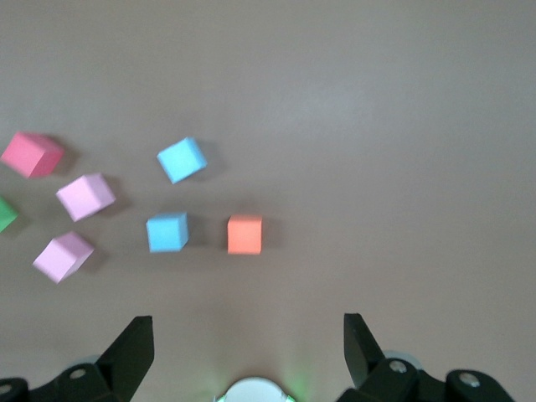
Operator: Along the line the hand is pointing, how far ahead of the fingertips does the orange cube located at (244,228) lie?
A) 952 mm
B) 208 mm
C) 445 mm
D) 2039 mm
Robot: C)
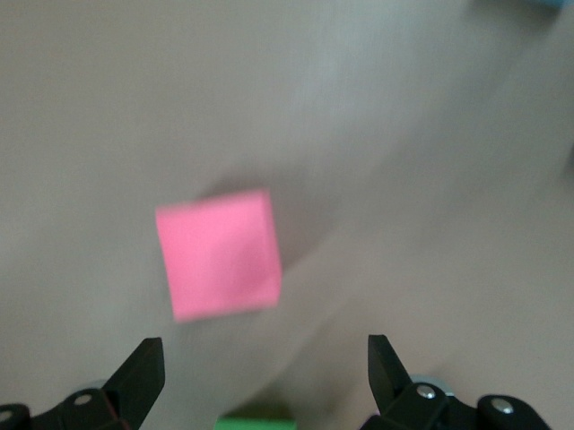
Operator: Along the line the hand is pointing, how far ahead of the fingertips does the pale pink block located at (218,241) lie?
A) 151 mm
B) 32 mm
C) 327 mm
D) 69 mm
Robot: B)
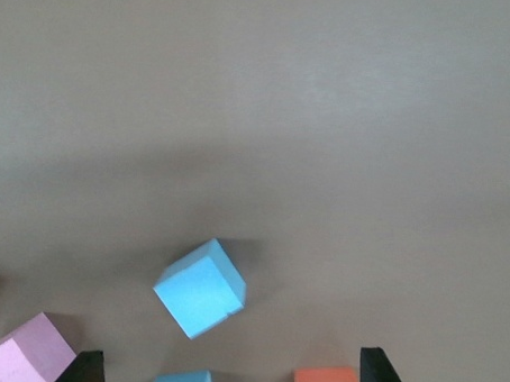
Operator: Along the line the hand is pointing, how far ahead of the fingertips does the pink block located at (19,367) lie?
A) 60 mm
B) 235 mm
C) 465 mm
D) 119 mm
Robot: B)
